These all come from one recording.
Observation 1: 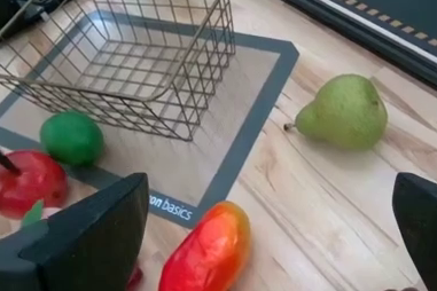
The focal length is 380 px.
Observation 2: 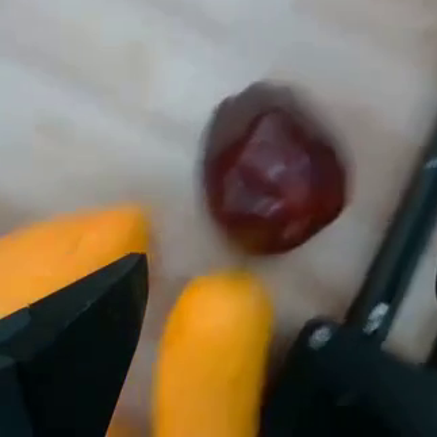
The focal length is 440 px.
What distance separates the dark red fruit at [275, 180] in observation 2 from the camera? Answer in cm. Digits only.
19.2
